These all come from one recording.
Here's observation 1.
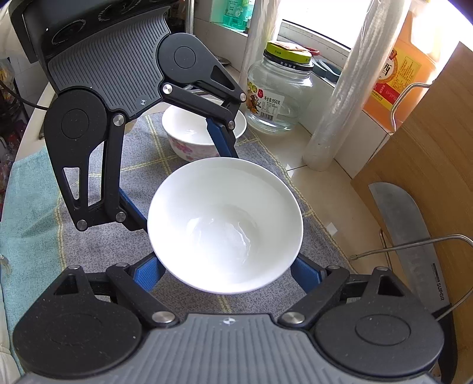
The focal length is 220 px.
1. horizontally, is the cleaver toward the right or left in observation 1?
right
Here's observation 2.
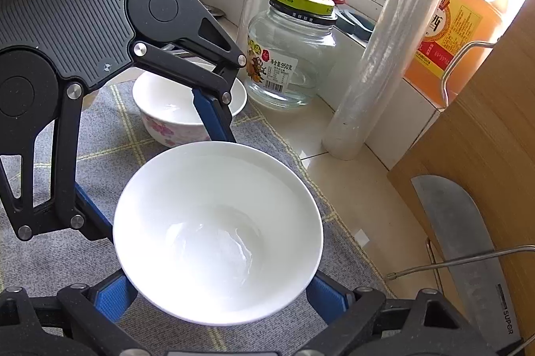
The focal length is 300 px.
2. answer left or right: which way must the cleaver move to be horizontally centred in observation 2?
left
